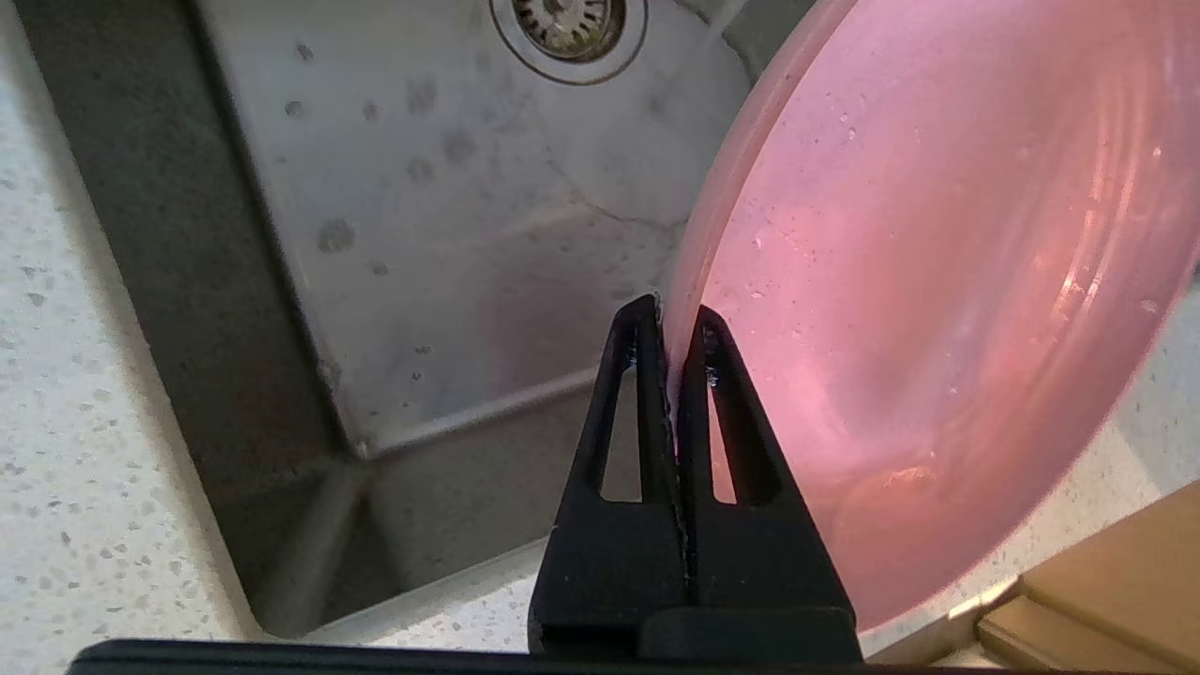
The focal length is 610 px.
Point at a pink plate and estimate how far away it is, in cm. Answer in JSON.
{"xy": [943, 237], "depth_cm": 17.5}
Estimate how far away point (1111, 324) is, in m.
0.199
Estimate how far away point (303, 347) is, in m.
0.389
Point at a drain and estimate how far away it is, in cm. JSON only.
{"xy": [573, 38], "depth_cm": 47.1}
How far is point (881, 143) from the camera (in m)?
0.146
